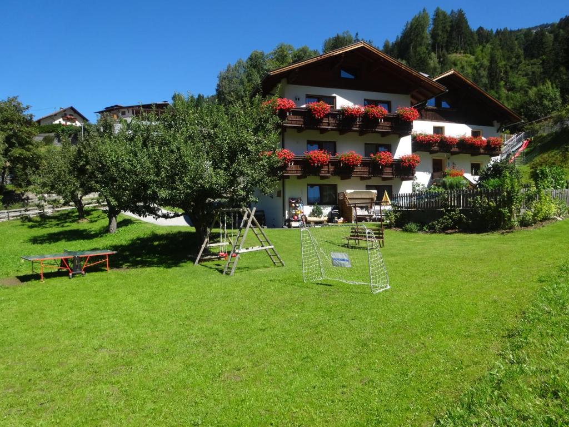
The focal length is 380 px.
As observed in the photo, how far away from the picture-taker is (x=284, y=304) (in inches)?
298

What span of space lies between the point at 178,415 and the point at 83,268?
975cm

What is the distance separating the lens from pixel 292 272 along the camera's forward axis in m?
11.1

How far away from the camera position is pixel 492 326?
5414 mm

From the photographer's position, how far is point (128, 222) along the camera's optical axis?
87.4ft

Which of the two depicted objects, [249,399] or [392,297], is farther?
[392,297]

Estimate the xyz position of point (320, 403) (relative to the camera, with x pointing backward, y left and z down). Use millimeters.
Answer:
(-3912, -374, 1958)

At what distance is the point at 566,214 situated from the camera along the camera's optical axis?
1762cm

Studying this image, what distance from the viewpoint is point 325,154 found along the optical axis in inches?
1011

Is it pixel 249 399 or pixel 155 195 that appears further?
pixel 155 195

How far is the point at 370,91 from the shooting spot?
96.2 feet

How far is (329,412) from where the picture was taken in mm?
3766

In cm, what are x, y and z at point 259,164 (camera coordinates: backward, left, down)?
(-1329, 88, -170)

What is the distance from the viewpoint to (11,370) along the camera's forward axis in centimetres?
504

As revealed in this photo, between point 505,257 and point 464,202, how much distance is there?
27.2ft

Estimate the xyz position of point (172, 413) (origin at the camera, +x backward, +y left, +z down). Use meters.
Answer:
(-3.89, 1.15, 2.04)

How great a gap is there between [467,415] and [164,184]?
10.7 meters

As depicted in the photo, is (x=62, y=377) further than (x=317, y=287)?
No

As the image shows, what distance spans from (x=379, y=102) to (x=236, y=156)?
20248 mm

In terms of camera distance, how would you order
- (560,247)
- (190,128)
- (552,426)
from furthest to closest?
(190,128)
(560,247)
(552,426)

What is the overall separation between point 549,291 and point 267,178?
30.6 ft

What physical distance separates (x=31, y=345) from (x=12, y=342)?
42 cm

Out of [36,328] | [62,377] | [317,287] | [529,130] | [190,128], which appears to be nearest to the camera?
[62,377]
